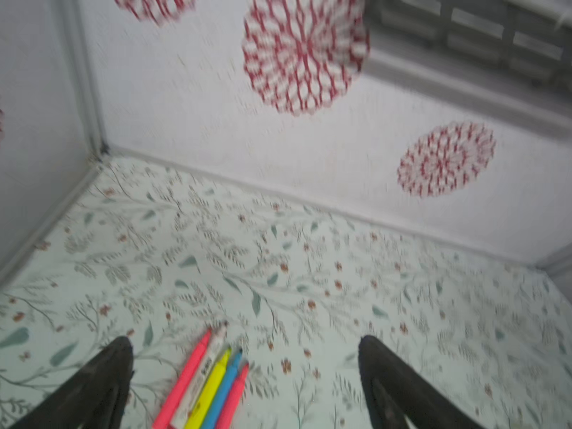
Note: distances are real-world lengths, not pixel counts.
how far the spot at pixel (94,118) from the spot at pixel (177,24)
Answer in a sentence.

The straight-line distance between the spot at pixel (94,118) and the spot at pixel (177,24) is 25.8 cm.

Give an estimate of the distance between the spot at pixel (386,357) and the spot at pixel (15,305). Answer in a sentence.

The spot at pixel (15,305) lies at a distance from the spot at pixel (386,357) of about 42.2 cm.

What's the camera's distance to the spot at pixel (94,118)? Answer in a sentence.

In this image, the depth of the spot at pixel (94,118) is roughly 44.7 cm.

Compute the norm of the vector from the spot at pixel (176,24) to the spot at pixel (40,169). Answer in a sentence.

The distance from the spot at pixel (176,24) to the spot at pixel (40,169) is 33.6 cm.

